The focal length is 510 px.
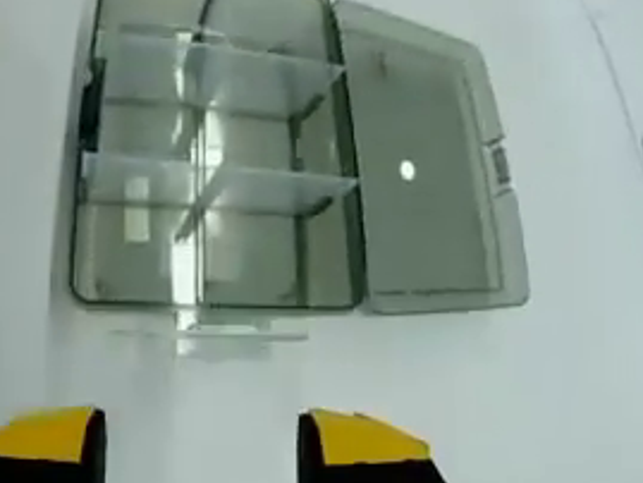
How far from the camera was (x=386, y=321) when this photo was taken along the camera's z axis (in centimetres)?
26.7

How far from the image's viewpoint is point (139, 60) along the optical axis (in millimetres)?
201

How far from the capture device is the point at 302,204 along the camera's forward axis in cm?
24.1

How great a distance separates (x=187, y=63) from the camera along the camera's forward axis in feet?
0.689

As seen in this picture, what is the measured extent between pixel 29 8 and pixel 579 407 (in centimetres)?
44.1

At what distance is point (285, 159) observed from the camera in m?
0.262

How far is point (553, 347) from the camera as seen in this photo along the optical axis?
32.0 centimetres

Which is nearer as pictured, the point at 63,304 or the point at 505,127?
the point at 63,304

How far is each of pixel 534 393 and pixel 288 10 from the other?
27.9 centimetres

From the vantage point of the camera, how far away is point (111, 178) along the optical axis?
191 mm

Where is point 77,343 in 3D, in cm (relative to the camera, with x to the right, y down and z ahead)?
(-10.4, 4.7, 19.9)

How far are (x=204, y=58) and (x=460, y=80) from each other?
0.170 m

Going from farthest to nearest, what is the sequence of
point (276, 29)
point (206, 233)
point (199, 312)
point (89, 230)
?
point (276, 29)
point (206, 233)
point (89, 230)
point (199, 312)

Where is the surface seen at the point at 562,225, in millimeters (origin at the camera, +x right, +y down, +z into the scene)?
(184, -7, 352)

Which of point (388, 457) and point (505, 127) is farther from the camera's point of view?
point (505, 127)

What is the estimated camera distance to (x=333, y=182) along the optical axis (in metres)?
0.212

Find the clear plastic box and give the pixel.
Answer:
(213, 142)

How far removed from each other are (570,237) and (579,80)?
0.168 metres
